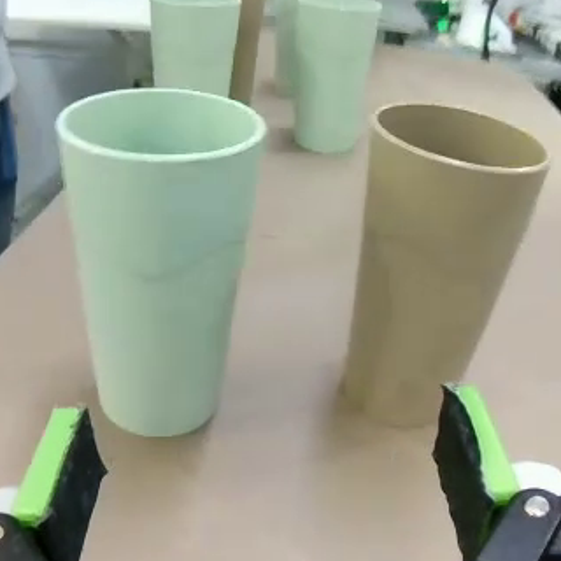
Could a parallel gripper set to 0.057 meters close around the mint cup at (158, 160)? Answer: Nope
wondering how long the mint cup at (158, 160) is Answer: That's around 0.173 meters.
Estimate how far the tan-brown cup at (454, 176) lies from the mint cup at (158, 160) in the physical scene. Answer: Estimated: 0.121 meters.
